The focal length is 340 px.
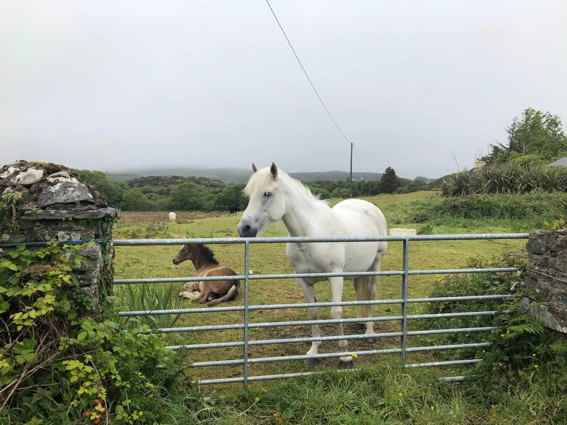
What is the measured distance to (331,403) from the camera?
2730 mm

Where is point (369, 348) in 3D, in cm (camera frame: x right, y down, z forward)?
(108, 172, 433)

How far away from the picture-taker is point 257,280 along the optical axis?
25.7 feet

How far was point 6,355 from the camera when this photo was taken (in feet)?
6.73

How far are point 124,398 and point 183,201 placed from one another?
37478 mm

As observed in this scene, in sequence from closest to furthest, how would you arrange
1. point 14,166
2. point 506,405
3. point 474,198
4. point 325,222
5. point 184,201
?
point 14,166 < point 506,405 < point 325,222 < point 474,198 < point 184,201

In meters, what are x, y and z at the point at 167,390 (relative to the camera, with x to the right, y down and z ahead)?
(-0.91, 1.39, 2.66)

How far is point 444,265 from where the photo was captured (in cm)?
903

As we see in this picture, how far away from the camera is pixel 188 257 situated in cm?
729

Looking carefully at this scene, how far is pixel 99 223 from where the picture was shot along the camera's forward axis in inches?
95.2

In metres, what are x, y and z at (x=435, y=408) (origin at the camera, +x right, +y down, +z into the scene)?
(1.26, 1.63, 2.85)

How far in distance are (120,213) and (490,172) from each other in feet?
73.1

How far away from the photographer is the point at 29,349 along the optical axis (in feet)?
6.68

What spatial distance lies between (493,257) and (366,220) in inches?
71.2

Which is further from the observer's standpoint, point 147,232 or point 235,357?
point 147,232

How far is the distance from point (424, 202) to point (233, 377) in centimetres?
2039

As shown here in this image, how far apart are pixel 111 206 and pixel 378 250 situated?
11.8 feet

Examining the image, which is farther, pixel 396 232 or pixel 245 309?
pixel 396 232

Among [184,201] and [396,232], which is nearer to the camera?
[396,232]

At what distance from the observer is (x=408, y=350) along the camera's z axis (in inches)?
130

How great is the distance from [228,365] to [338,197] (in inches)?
1235

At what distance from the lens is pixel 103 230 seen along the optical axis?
2.49 metres

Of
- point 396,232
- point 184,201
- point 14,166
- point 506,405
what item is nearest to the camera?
point 14,166
